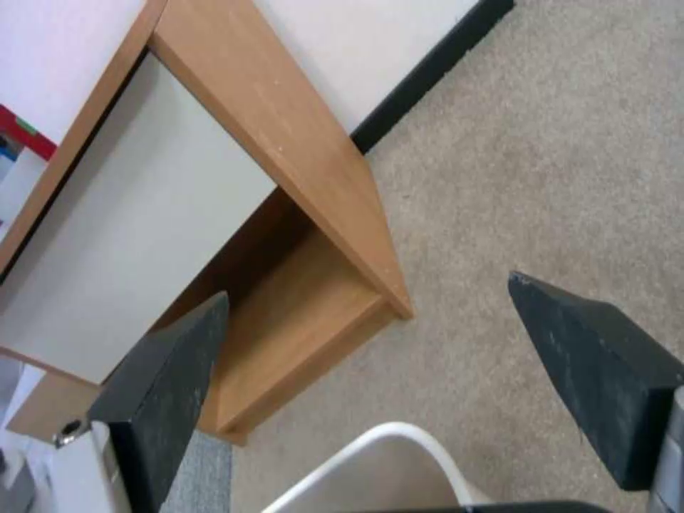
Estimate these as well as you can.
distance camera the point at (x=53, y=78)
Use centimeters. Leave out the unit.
60.2
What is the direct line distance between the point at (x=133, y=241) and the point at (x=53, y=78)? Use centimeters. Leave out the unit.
40.2
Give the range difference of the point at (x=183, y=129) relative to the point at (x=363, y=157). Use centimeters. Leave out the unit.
-43.0
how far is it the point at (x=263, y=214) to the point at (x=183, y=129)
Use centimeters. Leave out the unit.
45.4
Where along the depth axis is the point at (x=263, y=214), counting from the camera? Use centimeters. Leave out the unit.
78.4
